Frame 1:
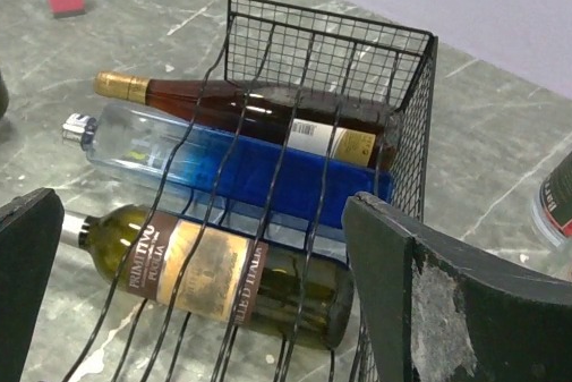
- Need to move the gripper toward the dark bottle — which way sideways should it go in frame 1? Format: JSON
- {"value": "left"}
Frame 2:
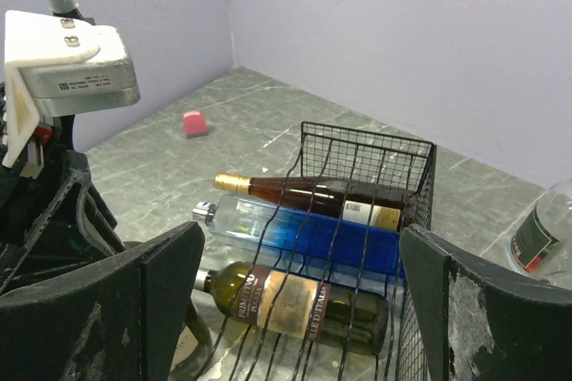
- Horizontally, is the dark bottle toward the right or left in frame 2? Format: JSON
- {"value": "right"}
